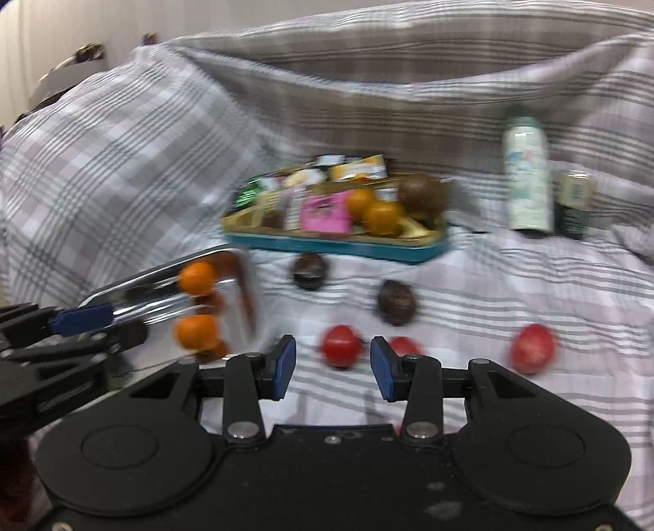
Is point [205, 354] further back in the scene than the tray at [241, 266]? Answer in JSON.
Answer:
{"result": false}
Depth of the spray can at [525, 172] from the viewer? Measure in cm. Answer in JSON.
Answer:
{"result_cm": 33.4}
If I'm looking through this camera, how far away is the red tomato at [341, 345]? Measure in cm. Answer in JSON.
Answer:
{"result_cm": 22.4}
I need to know: is the small jar at [574, 204] over 70 centimeters from the camera? Answer in JSON.
Answer:
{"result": false}
Tell me the distance from the viewpoint to the teal tin at [339, 245]. Measure in cm. Answer in JSON.
Answer:
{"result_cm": 34.5}
From the camera, how far is point [360, 301]? Measure in cm. Answer in JSON.
Answer:
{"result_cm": 28.9}
Could you estimate how far point [159, 219] is from the camera? Measure in cm. Answer in JSON.
Answer:
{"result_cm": 38.6}
Which lies at the greater depth: point [494, 300] or point [80, 299]? Answer in JSON.
Answer:
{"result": "point [80, 299]"}
